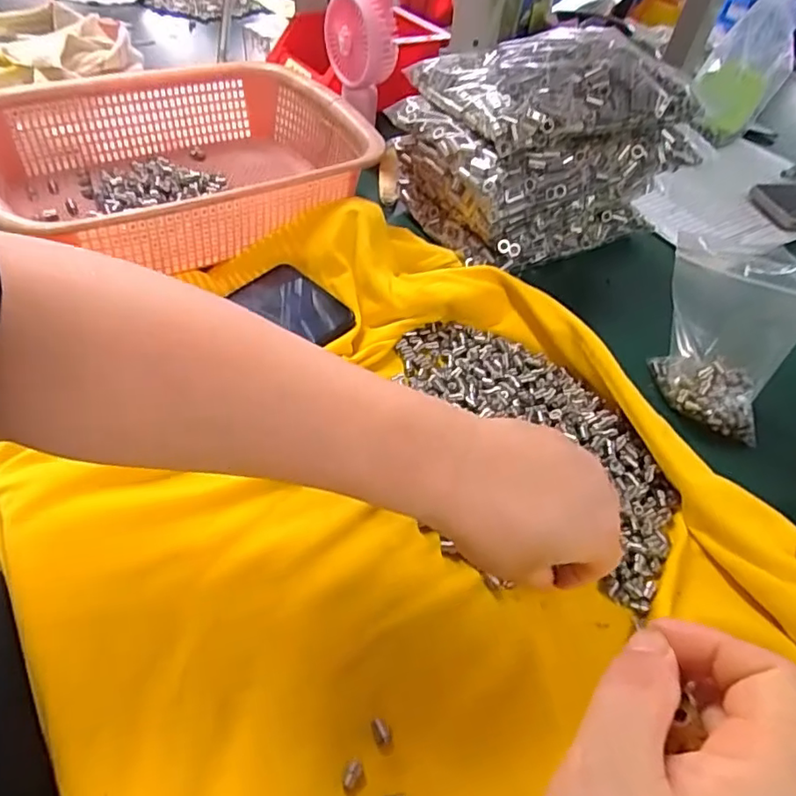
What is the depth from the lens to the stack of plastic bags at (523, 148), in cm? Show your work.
Opposite edges: (394, 150), (700, 150)
Physical size across the line of sight ≈ 26.4 cm
Size in the image = 700 - 394 = 306 px
Focal length ≈ 580 px
Distance from the camera = focal length * physical size / size in the image = 580 * 26.4 / 306 = 50.0 cm
